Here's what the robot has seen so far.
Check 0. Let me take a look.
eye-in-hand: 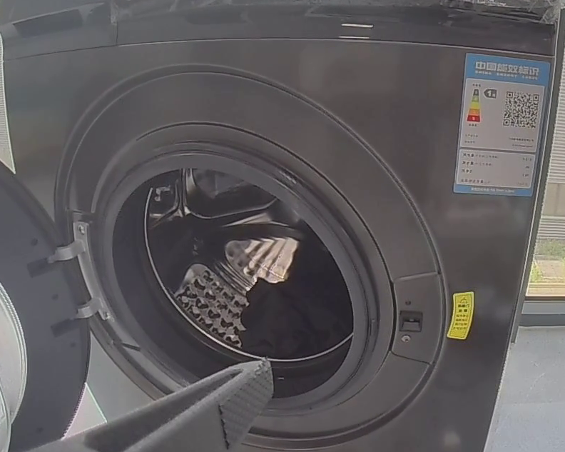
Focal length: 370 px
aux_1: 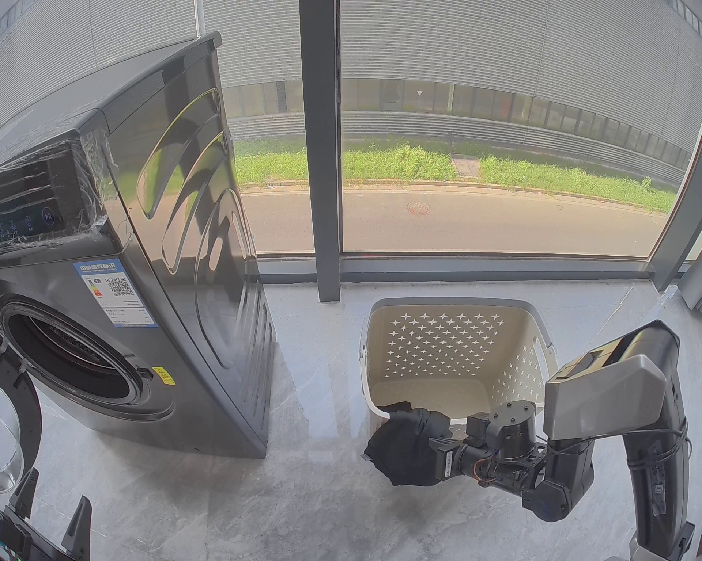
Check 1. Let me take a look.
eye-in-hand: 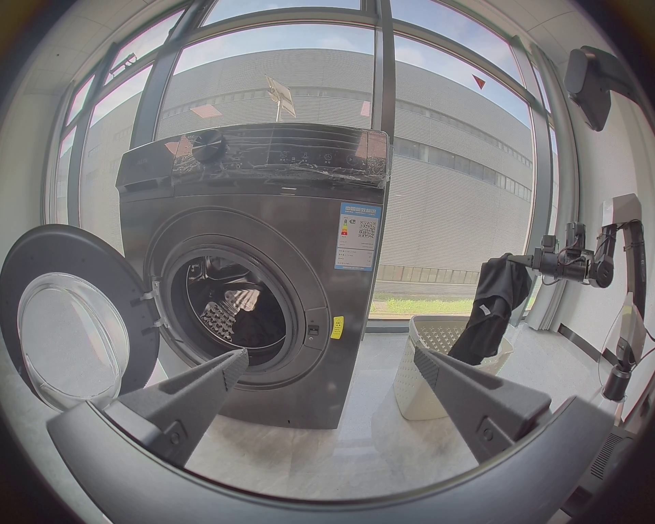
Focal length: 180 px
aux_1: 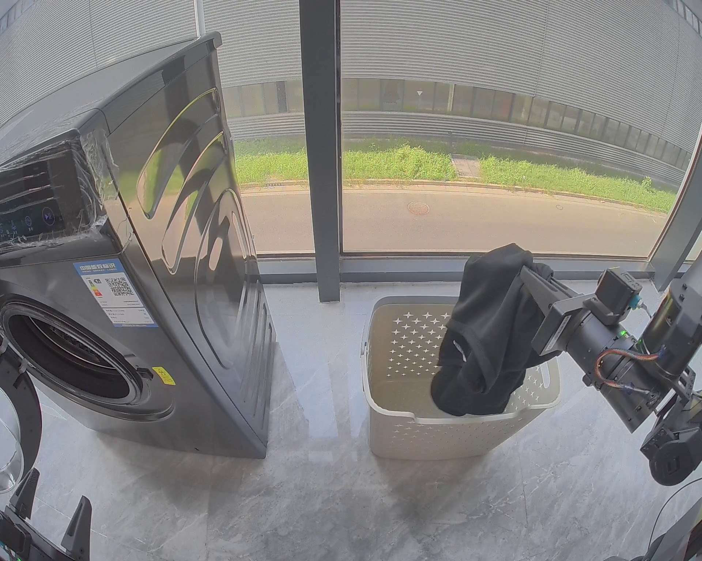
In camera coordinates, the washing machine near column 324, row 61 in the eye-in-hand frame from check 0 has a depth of 26.7 cm.
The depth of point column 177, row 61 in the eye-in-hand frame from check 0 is 31.6 cm.
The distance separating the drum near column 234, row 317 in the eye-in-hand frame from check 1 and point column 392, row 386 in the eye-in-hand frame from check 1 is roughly 71.7 cm.
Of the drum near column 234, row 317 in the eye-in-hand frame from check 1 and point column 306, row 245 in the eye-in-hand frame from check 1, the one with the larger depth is the drum near column 234, row 317 in the eye-in-hand frame from check 1.
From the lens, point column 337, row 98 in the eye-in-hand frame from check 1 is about 73.0 cm away.
